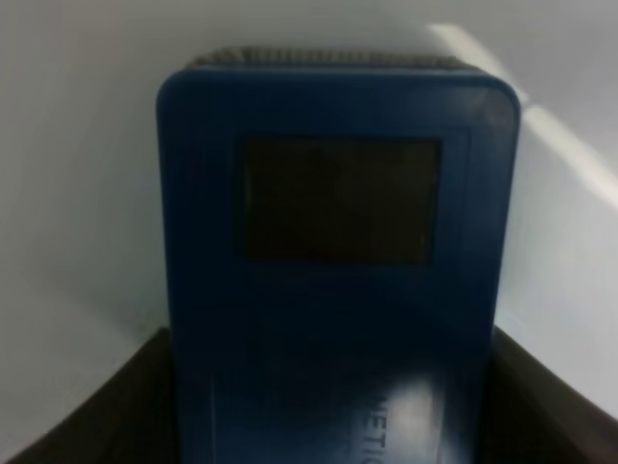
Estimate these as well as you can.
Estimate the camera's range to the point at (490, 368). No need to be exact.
The estimated depth of the point at (490, 368) from the camera is 4 in.
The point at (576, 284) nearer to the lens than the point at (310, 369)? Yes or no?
No.
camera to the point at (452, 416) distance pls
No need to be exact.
Relative to the camera, the point at (452, 416) sits at a depth of 4 in.
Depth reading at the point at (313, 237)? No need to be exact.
The camera depth at the point at (313, 237) is 4 in.
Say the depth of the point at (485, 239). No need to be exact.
By my estimate, the point at (485, 239) is 4 in from the camera.
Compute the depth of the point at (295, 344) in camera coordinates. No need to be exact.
The estimated depth of the point at (295, 344) from the camera is 4 in.
